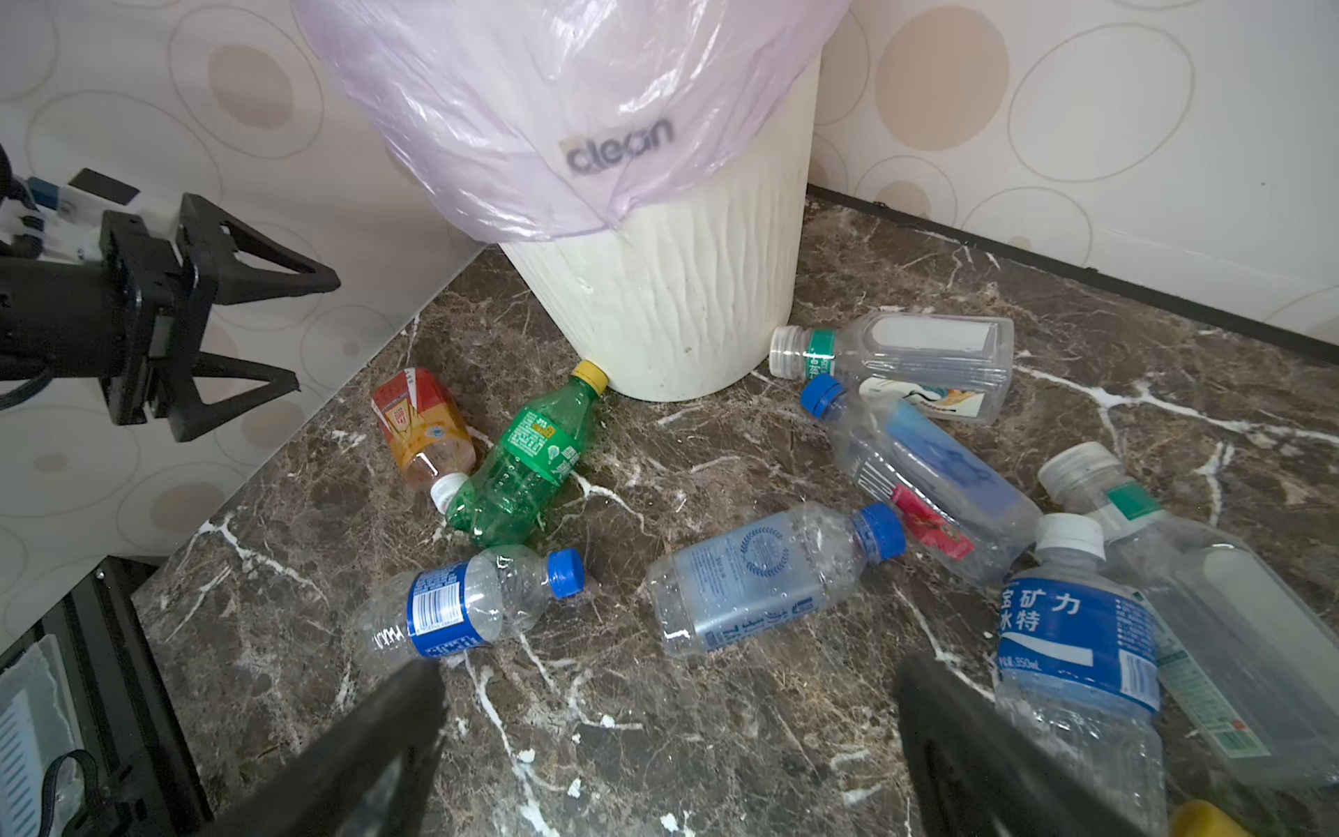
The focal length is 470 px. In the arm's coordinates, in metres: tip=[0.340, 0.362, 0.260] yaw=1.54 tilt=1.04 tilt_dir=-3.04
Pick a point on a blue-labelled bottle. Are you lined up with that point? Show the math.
Blue-labelled bottle: pixel (969, 515)
Where the gripper would land if lowered vertically: (746, 708)
Error right in the image ≈ 0.141 m
Error up in the image ≈ 0.087 m
Image right, in the arm's axes = (cos(yaw), sin(yaw)) = (cos(1.54), sin(1.54)) = (0.031, 1.000)
Image up, in the arm's axes = (-sin(yaw), cos(yaw)) = (-1.000, 0.031)
Move = error right * image right + error up * image up = 0.141 * (0.031, 1.000) + 0.087 * (-1.000, 0.031) = (-0.083, 0.144) m
Target = tip + move = (0.340, 0.362) + (-0.083, 0.144) = (0.257, 0.506) m
Length of the move = sqrt((-0.083)^2 + 0.144^2) = 0.166 m
Lined up (within 0.02 m)? 0.166 >= 0.02, so no
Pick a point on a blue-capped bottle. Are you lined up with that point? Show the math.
Blue-capped bottle: pixel (462, 605)
Where the gripper would land if lowered vertically: (746, 708)
Error right in the image ≈ -0.178 m
Error up in the image ≈ 0.056 m
Image right, in the arm's axes = (cos(yaw), sin(yaw)) = (cos(1.54), sin(1.54)) = (0.031, 1.000)
Image up, in the arm's axes = (-sin(yaw), cos(yaw)) = (-1.000, 0.031)
Move = error right * image right + error up * image up = -0.178 * (0.031, 1.000) + 0.056 * (-1.000, 0.031) = (-0.062, -0.176) m
Target = tip + move = (0.340, 0.362) + (-0.062, -0.176) = (0.278, 0.186) m
Length of the move = sqrt((-0.062)^2 + (-0.176)^2) = 0.187 m
Lined up (within 0.02 m)? 0.187 >= 0.02, so no
